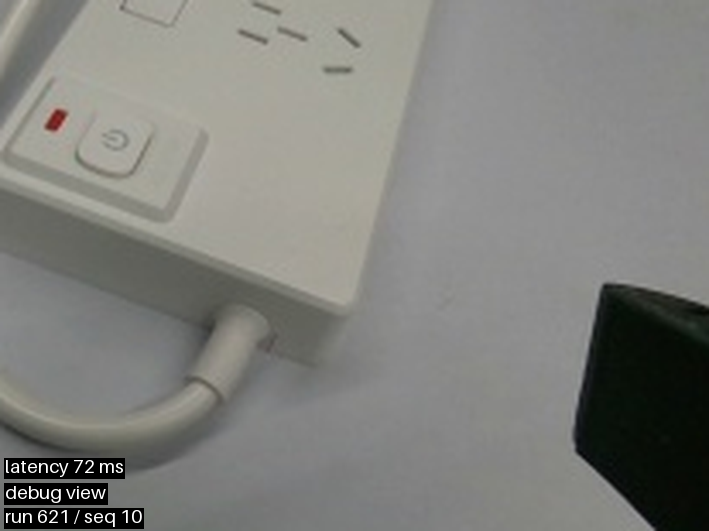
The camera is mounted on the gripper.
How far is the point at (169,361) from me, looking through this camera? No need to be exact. 16cm.
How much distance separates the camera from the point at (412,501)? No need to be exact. 17cm.
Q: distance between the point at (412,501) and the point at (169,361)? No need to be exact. 6cm.
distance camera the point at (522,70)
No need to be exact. 26cm.
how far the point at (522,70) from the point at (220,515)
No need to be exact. 18cm.
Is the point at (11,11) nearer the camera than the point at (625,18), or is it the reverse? The point at (11,11).
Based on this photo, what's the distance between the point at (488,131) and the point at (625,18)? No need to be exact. 9cm.
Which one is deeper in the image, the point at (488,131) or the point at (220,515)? The point at (488,131).
